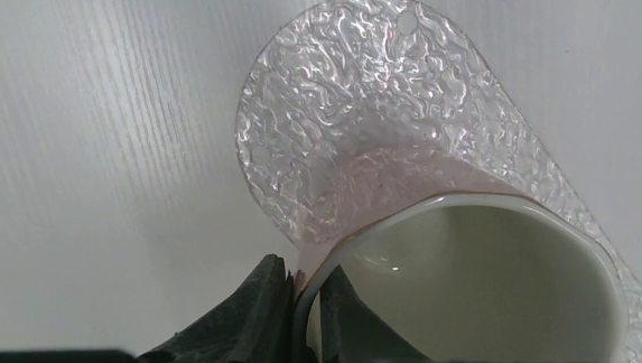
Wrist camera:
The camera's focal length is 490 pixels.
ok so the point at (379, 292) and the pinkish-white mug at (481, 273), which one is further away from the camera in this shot The point at (379, 292).
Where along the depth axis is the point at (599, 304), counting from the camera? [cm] Around 12.2 centimetres.
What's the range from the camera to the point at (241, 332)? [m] Around 0.087 metres.
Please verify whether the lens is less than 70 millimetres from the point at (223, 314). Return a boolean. False
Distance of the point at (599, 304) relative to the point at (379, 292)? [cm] Around 8.9 centimetres.
